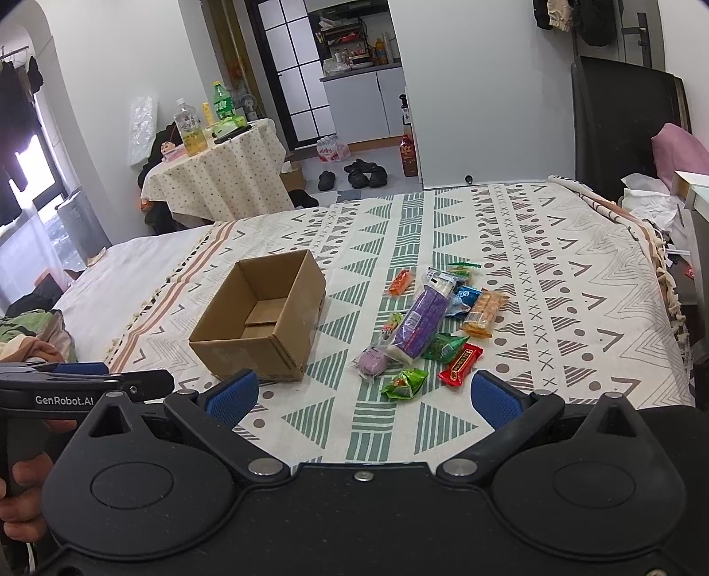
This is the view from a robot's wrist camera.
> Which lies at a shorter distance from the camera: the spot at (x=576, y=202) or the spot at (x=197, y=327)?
spot at (x=197, y=327)
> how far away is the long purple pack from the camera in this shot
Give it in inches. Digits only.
17.0
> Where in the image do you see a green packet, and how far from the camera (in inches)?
(x=406, y=384), 15.3 in
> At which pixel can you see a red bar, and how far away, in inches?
(x=461, y=363), 15.7 in
